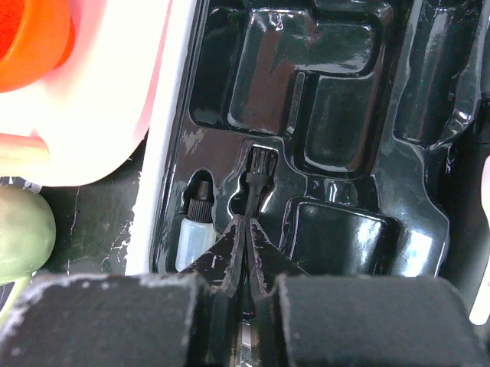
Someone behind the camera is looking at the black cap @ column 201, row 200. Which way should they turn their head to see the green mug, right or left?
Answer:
left
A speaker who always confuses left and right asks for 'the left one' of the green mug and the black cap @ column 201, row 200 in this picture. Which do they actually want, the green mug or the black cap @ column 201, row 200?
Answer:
the black cap
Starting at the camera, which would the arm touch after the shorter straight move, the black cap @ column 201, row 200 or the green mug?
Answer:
the black cap
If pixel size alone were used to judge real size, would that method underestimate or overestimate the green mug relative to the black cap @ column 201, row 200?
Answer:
underestimate
